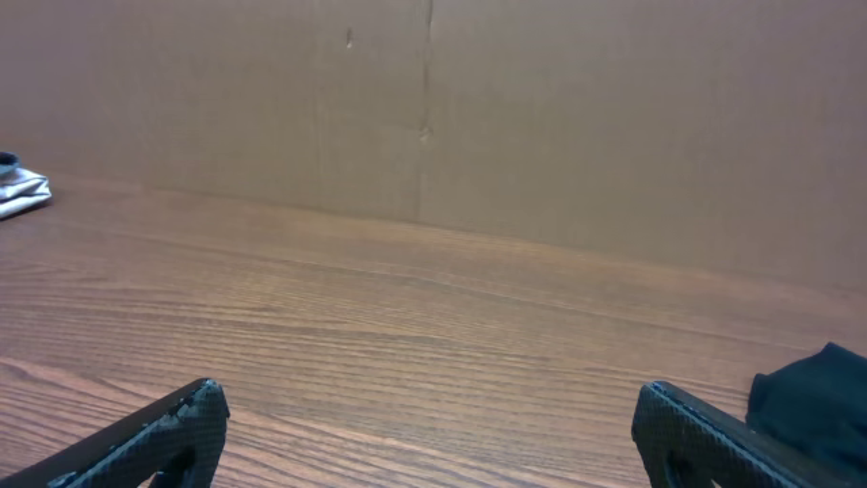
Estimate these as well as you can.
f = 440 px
Compute the depth of the dark fabric at (x=808, y=399) in camera coordinates. Give it in cm. Answer in JSON. -> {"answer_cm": 32.7}
Lateral offset, tool tip to the dark fabric at (x=808, y=399) in cm? Answer in JSON. Count right as positive. -> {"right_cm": 28.3}
